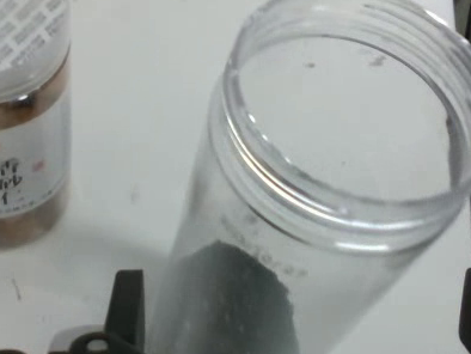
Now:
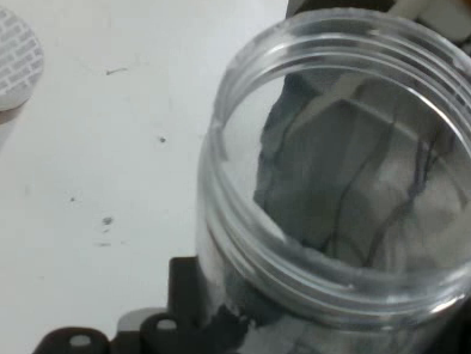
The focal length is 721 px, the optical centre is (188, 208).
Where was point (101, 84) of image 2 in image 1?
[202, 13]
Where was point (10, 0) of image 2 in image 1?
out of view
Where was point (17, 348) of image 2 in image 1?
out of view
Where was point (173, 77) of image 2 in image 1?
out of view
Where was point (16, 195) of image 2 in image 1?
[121, 207]
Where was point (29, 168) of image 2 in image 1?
[130, 162]
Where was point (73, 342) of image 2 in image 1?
on the gripper
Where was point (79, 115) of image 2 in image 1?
[183, 65]
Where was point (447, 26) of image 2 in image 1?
out of view
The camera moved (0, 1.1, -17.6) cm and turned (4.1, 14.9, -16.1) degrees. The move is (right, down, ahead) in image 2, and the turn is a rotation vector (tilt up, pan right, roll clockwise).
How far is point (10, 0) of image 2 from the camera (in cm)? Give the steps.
Same point in image 1: out of view, so can't triangulate
Depth ≈ 57.6 cm
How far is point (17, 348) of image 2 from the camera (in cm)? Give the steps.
Same point in image 1: out of view, so can't triangulate
Depth ≈ 44.1 cm
